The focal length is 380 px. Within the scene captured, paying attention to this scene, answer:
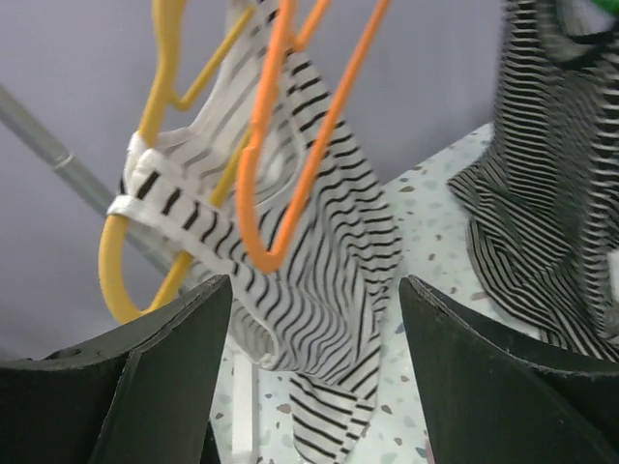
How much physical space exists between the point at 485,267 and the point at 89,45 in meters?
0.57

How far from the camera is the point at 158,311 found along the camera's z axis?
103 millimetres

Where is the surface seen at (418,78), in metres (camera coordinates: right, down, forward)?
(0.168, -0.264, 0.629)

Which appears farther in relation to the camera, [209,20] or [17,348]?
[17,348]

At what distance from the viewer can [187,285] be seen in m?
0.27

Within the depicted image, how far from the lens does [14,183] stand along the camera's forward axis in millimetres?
479

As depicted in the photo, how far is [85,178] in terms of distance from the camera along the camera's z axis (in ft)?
1.10

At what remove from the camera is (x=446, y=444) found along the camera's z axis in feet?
0.32

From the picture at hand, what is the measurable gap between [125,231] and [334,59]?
43.6 centimetres

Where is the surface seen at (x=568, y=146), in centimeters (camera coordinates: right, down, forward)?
(24.8, -9.0, 37.2)

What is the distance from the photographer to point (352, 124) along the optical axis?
2.057 ft

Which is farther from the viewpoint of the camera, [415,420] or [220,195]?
[415,420]

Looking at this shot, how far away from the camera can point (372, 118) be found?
63.9cm

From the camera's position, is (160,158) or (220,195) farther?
(220,195)

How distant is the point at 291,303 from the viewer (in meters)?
0.33

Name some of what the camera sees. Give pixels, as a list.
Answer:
- hanger [331, 125]

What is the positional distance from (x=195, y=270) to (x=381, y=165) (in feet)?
1.70

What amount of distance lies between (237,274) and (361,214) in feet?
0.76
